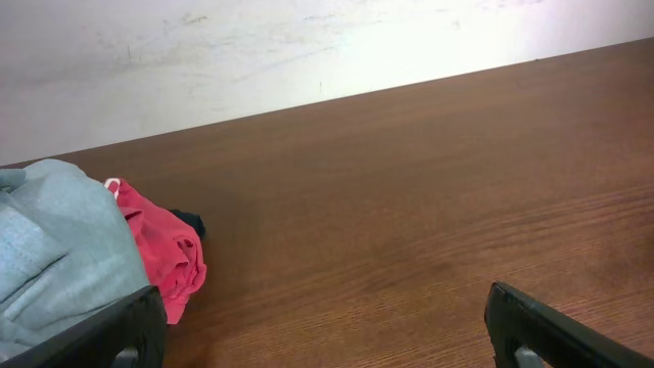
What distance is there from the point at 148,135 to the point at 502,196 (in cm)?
56.4

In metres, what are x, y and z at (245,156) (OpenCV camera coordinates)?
(-0.121, -0.041, 0.490)

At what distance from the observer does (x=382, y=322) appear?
259 millimetres

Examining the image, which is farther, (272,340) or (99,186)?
(272,340)

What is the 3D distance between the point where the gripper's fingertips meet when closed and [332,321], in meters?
0.186

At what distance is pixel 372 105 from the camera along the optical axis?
587 mm

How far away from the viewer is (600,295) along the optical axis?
0.258 m

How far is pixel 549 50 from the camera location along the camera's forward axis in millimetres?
680

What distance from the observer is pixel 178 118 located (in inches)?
22.85

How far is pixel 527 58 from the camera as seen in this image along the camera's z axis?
26.75 inches

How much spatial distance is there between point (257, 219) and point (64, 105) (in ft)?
1.347

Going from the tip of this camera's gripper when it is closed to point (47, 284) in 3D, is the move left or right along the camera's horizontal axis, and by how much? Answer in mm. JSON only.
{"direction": "left", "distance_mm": 141}

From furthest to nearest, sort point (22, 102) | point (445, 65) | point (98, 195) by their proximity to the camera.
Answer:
point (445, 65) → point (22, 102) → point (98, 195)

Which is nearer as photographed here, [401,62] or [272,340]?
[272,340]

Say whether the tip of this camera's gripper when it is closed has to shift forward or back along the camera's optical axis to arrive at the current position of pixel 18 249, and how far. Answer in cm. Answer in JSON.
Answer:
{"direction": "forward", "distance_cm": 6.7}

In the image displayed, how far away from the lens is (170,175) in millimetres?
469

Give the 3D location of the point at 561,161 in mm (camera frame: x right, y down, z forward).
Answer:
(286, -29, 403)

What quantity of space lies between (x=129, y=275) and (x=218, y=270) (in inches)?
4.67

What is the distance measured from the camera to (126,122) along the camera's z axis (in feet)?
1.845

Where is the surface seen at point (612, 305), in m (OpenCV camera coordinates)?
(0.218, 0.092, 0.251)

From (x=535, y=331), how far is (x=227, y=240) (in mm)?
318

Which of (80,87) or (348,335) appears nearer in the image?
(348,335)

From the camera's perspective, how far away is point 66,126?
0.544 meters

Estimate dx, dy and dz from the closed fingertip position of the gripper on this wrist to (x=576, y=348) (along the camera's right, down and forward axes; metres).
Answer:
(0.048, -0.003, -0.033)

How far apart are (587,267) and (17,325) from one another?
0.388m

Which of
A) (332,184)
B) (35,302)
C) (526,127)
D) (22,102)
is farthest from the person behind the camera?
(22,102)

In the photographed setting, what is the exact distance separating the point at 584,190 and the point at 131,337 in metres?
0.427
